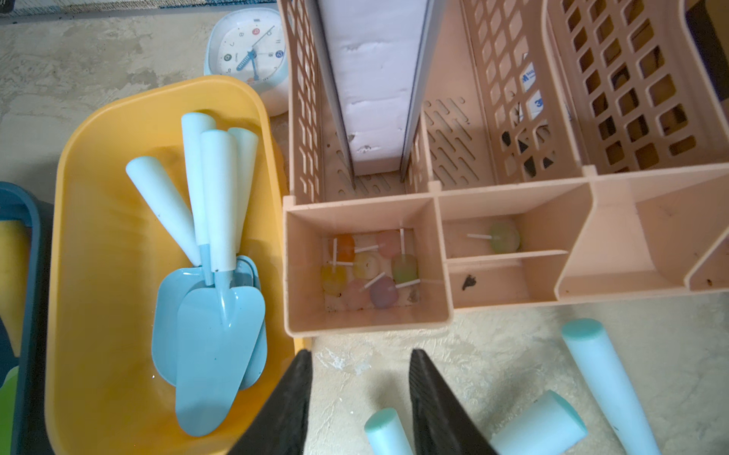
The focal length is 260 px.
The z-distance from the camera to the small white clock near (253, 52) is 25 centimetres.
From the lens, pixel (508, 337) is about 21 centimetres away.
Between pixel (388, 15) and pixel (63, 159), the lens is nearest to pixel (388, 15).
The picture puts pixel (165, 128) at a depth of 23 centimetres.
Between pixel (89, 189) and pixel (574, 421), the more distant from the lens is pixel (89, 189).
